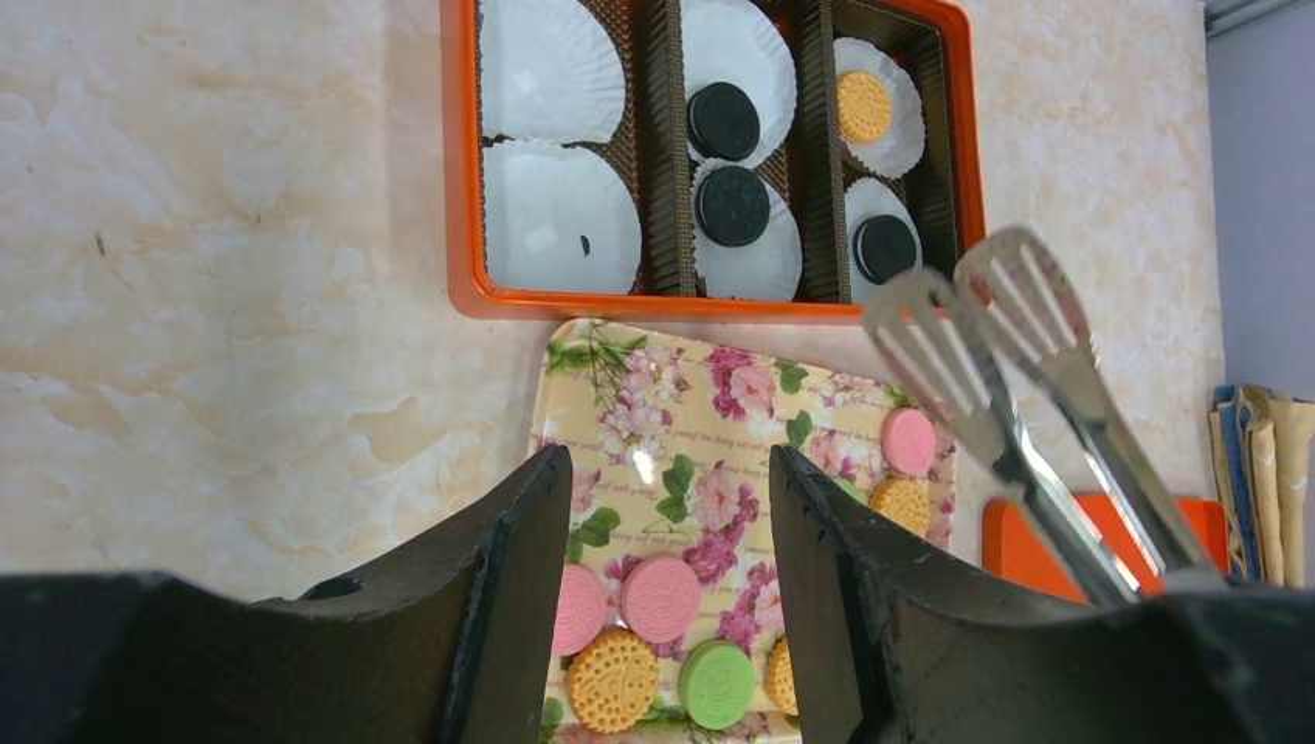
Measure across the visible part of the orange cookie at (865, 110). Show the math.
Physical span ~ 4.9 cm
Opposite edges: (863, 72), (868, 144)
Apparent span = sqrt((868 - 863)**2 + (144 - 72)**2) = 72 px
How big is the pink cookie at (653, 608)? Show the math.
Physical span ~ 4.3 cm
Opposite edges: (637, 634), (684, 563)
Apparent span = sqrt((684 - 637)**2 + (634 - 563)**2) = 85 px
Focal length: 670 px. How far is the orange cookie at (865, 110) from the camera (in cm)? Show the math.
Depth = focal length * physical span / apparent span = 670 * 4.9 / 72 = 45.6 cm
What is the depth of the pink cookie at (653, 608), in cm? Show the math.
Depth = focal length * physical span / apparent span = 670 * 4.3 / 85 = 33.9 cm
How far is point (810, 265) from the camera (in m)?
0.402
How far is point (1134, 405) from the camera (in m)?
0.592
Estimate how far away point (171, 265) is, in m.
0.273
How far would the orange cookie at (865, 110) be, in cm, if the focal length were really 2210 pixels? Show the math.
Depth = focal length * physical span / apparent span = 2210 * 4.9 / 72 = 150.4 cm
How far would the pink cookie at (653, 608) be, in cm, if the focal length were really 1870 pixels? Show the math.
Depth = focal length * physical span / apparent span = 1870 * 4.3 / 85 = 94.6 cm
